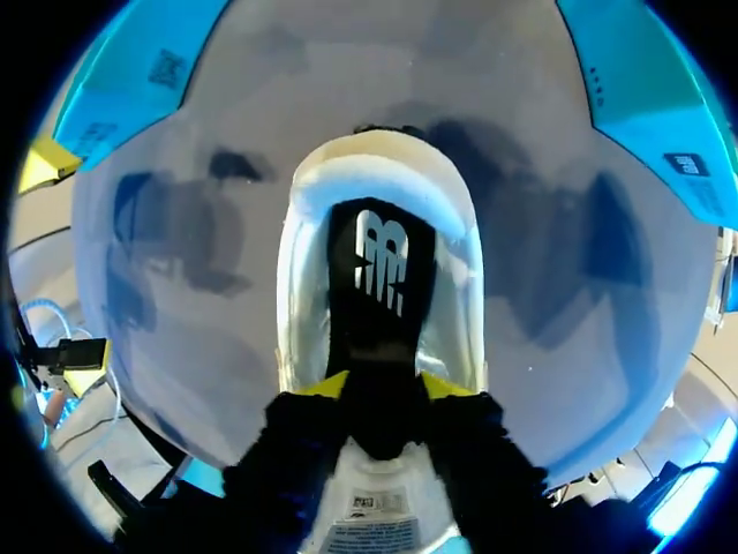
Query: Please compare the spot at pixel (566, 187) and the spot at pixel (585, 316) and say which is nearer to the camera.
Result: That's the spot at pixel (566, 187).
Query: Please compare the spot at pixel (531, 114) and the spot at pixel (592, 307) and say which is nearer to the camera.
Result: That's the spot at pixel (531, 114).
Query: Depth of the spot at pixel (422, 315) from the viewer? Round it.
Result: Roughly 13 centimeters.
Query: Estimate how far from the lens the spot at pixel (263, 141) is. Round it.
Result: The camera is 15 centimeters from the spot at pixel (263, 141).
Query: Can you tell how far the spot at pixel (420, 103) is from the camera? Round it.
Result: Roughly 14 centimeters from the viewpoint.
